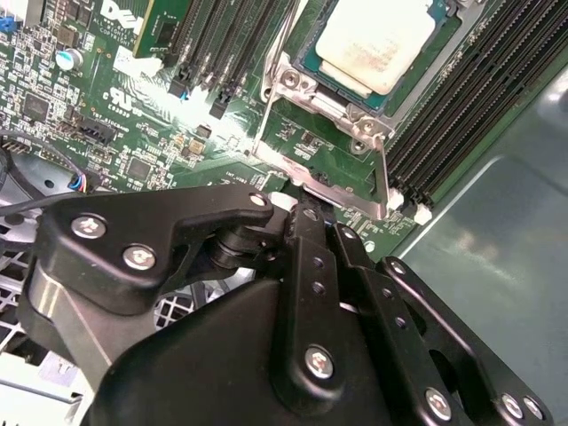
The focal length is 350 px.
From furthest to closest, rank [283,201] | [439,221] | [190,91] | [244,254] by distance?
1. [439,221]
2. [190,91]
3. [283,201]
4. [244,254]

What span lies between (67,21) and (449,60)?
0.592ft

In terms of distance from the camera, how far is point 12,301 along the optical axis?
0.632 feet

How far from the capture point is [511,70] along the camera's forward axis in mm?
170

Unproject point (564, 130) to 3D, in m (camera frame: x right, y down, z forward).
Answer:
(0.129, -0.037, 0.159)

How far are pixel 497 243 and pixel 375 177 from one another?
0.224ft

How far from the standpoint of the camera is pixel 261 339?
2.72 inches

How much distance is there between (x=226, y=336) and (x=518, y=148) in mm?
180

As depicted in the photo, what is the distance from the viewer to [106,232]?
0.230 feet

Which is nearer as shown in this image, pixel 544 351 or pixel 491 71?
pixel 544 351

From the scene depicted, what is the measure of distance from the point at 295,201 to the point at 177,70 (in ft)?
0.269

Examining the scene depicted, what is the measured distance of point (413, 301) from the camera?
0.355ft

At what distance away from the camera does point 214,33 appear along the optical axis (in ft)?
0.528

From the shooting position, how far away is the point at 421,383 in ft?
0.222

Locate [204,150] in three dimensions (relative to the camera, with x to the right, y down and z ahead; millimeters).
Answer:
(-43, -34, 194)

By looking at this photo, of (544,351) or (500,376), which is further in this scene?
(544,351)

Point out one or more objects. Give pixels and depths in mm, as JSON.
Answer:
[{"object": "green motherboard", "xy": [134, 115], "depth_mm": 183}]

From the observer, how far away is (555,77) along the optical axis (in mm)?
172
